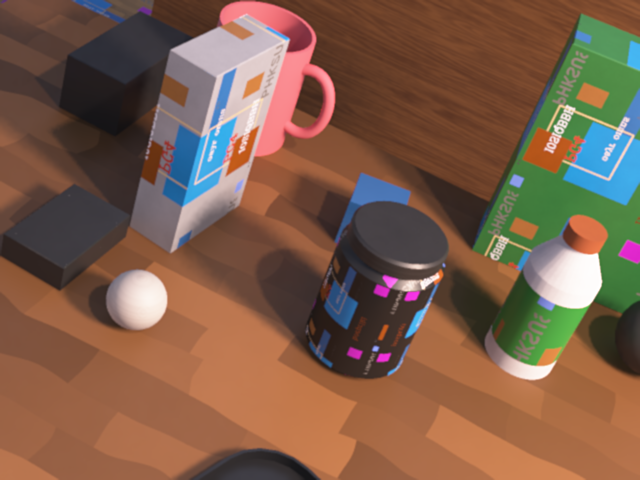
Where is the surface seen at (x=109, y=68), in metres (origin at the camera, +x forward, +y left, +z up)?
(0.937, 0.179, 0.146)

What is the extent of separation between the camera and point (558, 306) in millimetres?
822

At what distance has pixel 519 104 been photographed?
133.8cm

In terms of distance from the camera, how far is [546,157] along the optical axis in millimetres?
911

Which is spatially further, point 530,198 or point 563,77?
point 530,198

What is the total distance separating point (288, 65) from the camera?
0.94 metres

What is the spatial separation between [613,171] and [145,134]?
40.4 centimetres

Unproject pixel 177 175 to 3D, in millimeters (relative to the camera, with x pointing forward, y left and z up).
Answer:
(823, 107, 48)

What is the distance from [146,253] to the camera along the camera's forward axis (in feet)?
2.81

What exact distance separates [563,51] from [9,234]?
1.526 ft

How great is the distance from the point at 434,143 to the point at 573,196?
49.8 centimetres

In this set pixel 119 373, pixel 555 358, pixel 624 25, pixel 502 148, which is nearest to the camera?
pixel 119 373

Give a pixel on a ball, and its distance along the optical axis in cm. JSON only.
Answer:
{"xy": [136, 299], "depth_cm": 76.2}

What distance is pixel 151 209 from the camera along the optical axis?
85.3 cm

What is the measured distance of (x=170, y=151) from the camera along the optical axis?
81.6 cm

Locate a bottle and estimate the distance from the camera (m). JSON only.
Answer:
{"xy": [548, 300], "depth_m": 0.822}

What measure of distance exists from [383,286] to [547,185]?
0.784 ft

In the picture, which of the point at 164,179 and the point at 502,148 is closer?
the point at 164,179

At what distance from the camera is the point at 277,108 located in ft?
3.19
